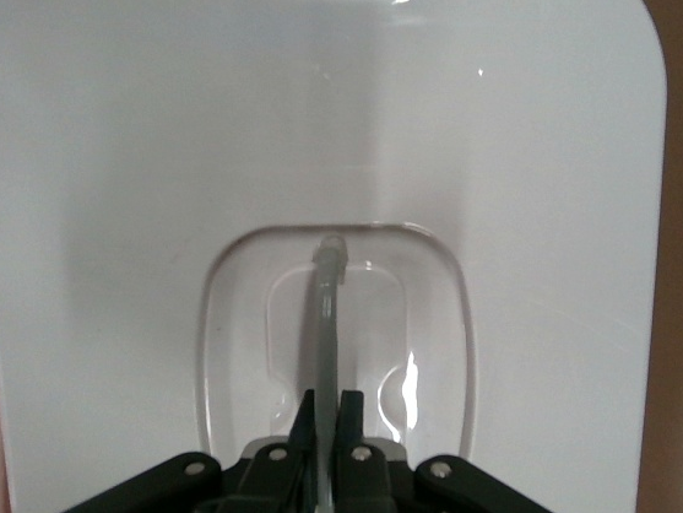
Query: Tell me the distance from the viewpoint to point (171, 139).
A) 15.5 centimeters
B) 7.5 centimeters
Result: A
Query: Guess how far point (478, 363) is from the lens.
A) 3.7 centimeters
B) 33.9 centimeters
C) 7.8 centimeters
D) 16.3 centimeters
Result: D
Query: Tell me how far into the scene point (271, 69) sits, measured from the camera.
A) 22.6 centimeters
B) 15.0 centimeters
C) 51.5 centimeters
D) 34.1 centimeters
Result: B
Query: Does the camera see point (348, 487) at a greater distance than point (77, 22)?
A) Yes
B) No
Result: B
